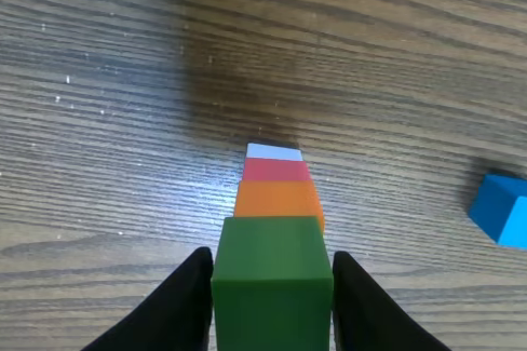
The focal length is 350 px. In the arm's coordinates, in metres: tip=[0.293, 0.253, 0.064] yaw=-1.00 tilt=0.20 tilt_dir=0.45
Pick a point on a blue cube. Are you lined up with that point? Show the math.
Blue cube: at (518, 213)
Spot straight below the gripper: (270, 268)
Gap right in the image ≈ 0.114 m
Gap up in the image ≈ -0.009 m, after correcting for the viewing angle (in raw pixels, the point is above the landing spot)
Image right, in the arm's axes = (cos(yaw), sin(yaw)) = (cos(-1.00), sin(-1.00)) = (0.540, -0.841)
Image up, in the arm's axes = (-sin(yaw), cos(yaw)) = (0.841, 0.540)
Move = gap right × image right + gap up × image up = 0.114 × (0.540, -0.841) + (-0.009) × (0.841, 0.540) = (0.054, -0.101) m
Target = tip + move = (0.293, 0.253) + (0.054, -0.101) = (0.347, 0.152) m
Length of the move = √(0.054² + (-0.101)²) = 0.115 m
Lined up (within 0.02 m)? 0.115 ≥ 0.02, so no
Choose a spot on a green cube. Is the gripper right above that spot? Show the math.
Green cube: at (271, 256)
Spot straight below the gripper: (270, 268)
Gap right in the image ≈ 0.000 m
Gap up in the image ≈ 0.013 m
Image right, in the arm's axes = (cos(yaw), sin(yaw)) = (cos(-1.00), sin(-1.00)) = (0.540, -0.841)
Image up, in the arm's axes = (-sin(yaw), cos(yaw)) = (0.841, 0.540)
Move = gap right × image right + gap up × image up = 0.000 × (0.540, -0.841) + 0.013 × (0.841, 0.540) = (0.011, 0.007) m
Target = tip + move = (0.293, 0.253) + (0.011, 0.007) = (0.304, 0.260) m
Length of the move = √(0.011² + 0.007²) = 0.013 m
Lined up (within 0.02 m)? 0.013 < 0.02, so yes
